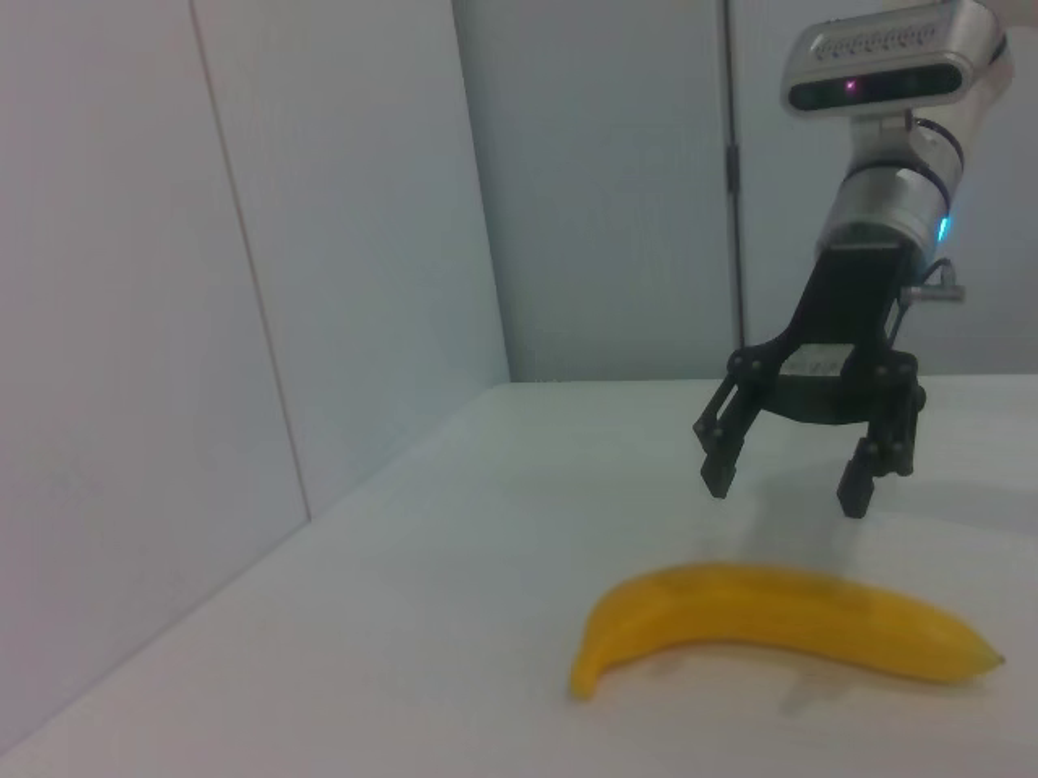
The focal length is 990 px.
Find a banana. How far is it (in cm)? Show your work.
Pixel: (816, 615)
Edges: (584, 633), (955, 618)
Size in the image = √((955 − 584)² + (633 − 618)²) = 371 px
Physical size ≈ 17.2 cm
Distance from the camera = focal length × physical size ÷ size in the image = 990 × 17.2 ÷ 371 = 45.9 cm
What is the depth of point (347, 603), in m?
0.61
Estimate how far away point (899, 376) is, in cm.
47.1
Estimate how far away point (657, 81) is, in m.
0.91
